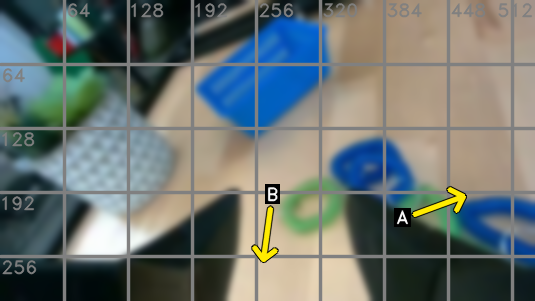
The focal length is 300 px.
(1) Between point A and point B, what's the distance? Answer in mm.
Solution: 159
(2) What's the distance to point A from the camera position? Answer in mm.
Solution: 209
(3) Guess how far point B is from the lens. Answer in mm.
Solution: 256
